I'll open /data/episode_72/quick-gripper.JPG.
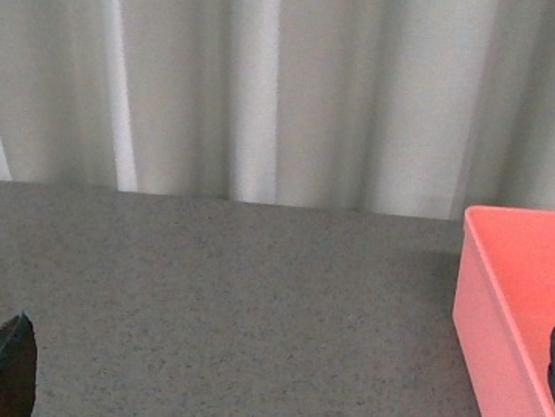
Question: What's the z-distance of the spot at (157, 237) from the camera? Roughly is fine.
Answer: 64 cm

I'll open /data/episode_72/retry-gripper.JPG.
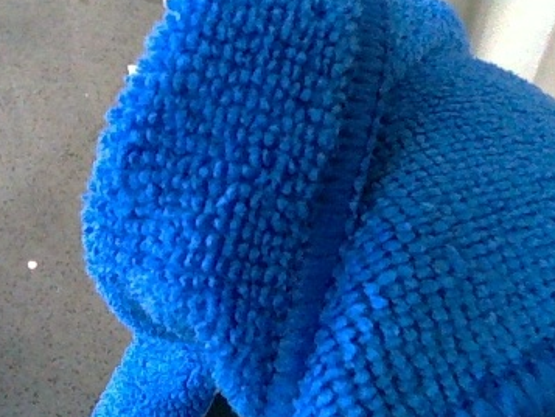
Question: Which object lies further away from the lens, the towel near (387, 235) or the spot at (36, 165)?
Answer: the spot at (36, 165)

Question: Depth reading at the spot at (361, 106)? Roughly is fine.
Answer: 7 cm

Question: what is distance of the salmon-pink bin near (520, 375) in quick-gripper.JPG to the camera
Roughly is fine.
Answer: 38 cm

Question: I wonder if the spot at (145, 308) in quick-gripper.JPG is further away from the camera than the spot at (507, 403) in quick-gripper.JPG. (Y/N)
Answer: Y

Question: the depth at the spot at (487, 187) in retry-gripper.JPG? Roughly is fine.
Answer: 7 cm

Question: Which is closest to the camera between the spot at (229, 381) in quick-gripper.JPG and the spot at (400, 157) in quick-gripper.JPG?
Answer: the spot at (229, 381) in quick-gripper.JPG

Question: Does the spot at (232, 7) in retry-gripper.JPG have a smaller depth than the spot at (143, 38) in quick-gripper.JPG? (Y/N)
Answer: Y

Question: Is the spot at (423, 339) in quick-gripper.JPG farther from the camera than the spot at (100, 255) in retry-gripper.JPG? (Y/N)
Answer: Y

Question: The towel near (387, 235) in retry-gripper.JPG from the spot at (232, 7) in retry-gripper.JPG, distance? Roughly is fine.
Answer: 3 cm

